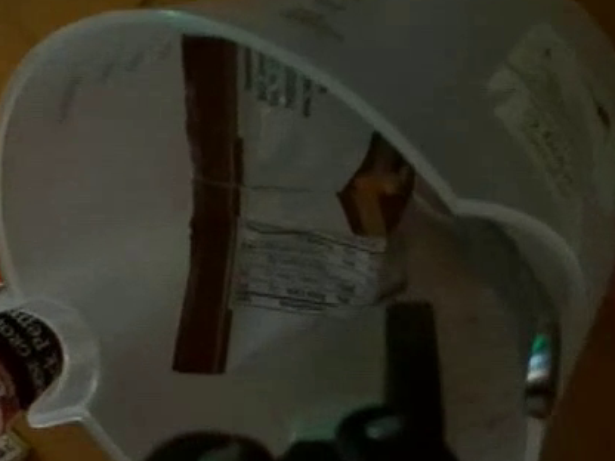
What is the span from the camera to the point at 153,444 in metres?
0.27

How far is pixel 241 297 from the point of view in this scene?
28.1cm

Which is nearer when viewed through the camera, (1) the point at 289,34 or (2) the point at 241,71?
(1) the point at 289,34

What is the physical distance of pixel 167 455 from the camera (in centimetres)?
12.0

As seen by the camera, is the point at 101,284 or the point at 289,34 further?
the point at 101,284

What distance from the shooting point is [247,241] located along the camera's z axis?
0.903ft

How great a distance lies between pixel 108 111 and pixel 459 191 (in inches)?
3.85

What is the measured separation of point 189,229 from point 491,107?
0.10 m

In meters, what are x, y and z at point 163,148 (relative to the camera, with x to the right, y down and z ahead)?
(-0.033, -0.019, 0.258)

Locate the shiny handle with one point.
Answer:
(538, 371)

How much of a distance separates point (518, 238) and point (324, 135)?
80 millimetres

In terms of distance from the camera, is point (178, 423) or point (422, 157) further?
point (178, 423)

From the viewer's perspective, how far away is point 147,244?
0.28 metres

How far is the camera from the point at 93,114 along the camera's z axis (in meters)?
0.24

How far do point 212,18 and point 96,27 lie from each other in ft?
0.09

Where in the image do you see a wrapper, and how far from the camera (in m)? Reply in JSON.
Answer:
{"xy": [283, 213], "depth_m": 0.268}

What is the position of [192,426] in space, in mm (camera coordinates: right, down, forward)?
(-29, 50, 277)

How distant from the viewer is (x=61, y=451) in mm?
508

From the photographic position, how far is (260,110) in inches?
9.55
